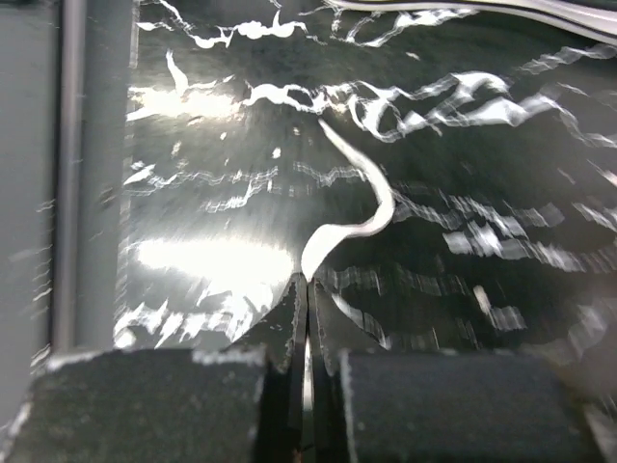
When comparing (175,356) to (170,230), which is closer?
(175,356)

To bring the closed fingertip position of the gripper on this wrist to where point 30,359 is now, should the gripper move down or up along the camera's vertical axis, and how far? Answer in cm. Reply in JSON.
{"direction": "down", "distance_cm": 5.1}

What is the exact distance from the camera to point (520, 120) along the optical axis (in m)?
0.192

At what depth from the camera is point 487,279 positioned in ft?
0.650

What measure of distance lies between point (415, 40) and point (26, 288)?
0.250 m

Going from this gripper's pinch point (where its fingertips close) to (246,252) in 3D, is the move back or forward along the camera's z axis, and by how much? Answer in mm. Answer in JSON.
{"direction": "forward", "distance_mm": 55}

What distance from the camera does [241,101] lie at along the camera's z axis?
199 mm

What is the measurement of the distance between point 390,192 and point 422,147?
2.8cm

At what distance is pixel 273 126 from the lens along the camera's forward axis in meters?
0.199

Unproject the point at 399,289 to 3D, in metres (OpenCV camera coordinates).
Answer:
(0.046, 0.029, 0.201)

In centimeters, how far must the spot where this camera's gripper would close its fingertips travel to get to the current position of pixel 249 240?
6.5

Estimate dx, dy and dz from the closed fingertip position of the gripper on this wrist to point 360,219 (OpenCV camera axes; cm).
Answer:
(2.7, -2.8, 5.0)

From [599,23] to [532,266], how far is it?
117mm

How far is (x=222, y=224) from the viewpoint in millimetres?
204

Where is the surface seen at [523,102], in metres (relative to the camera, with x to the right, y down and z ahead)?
(0.108, -0.068, 0.191)

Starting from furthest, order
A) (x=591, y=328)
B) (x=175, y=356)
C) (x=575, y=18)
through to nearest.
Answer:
(x=591, y=328)
(x=575, y=18)
(x=175, y=356)

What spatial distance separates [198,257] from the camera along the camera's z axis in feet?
0.675

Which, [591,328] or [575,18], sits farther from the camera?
[591,328]

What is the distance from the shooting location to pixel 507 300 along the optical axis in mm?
198

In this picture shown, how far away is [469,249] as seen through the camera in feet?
0.648

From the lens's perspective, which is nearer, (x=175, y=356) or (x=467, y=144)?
(x=175, y=356)

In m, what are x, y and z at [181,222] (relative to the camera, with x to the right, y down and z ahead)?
(-0.071, -0.007, 0.205)

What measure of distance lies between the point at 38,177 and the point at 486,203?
0.242 meters

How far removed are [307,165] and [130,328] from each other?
0.439 feet

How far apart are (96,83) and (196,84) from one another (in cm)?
5.5

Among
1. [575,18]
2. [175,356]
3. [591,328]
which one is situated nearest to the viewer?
[175,356]

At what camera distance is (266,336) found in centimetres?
8.7
